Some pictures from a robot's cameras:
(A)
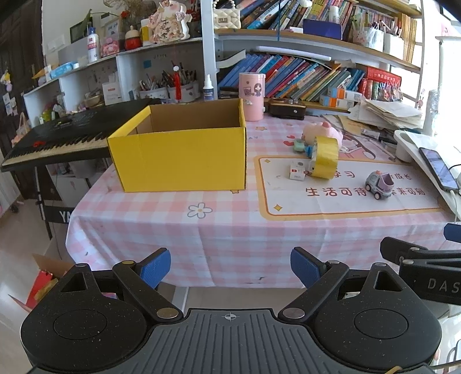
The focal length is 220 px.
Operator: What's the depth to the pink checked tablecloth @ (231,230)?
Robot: 32.0 centimetres
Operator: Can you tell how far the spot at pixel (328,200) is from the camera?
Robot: 35.4 centimetres
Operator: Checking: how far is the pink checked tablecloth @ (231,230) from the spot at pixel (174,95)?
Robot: 80.1 centimetres
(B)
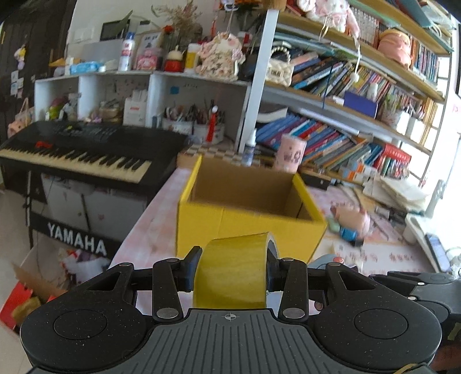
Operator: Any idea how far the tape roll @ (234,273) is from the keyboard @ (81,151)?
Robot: 75.7 centimetres
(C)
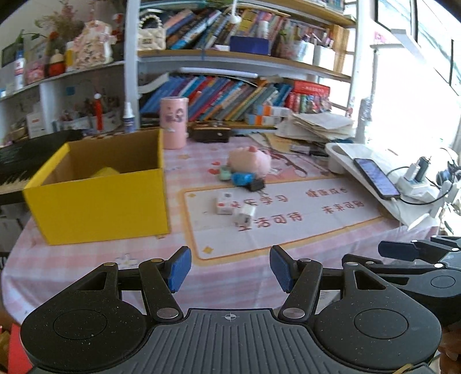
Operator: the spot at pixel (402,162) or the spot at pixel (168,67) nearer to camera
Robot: The spot at pixel (402,162)
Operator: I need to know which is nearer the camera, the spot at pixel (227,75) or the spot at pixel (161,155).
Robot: The spot at pixel (161,155)
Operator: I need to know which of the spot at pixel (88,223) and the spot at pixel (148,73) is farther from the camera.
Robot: The spot at pixel (148,73)
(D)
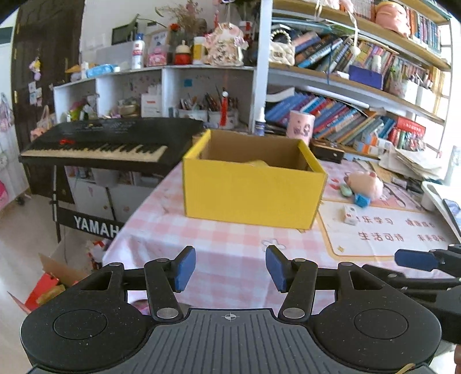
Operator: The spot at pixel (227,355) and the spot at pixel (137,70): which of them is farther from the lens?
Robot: The spot at pixel (137,70)
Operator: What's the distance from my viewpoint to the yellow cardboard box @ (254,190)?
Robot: 34.9 centimetres
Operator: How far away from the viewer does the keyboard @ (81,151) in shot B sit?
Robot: 60.5 centimetres
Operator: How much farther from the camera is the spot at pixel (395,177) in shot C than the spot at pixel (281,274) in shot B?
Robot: 37.2 centimetres
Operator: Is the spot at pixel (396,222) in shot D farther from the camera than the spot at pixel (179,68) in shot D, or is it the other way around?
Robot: The spot at pixel (179,68) in shot D
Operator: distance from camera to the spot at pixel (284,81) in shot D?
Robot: 88.9 centimetres
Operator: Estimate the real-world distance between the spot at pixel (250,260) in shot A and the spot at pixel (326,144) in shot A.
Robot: 25.2 centimetres
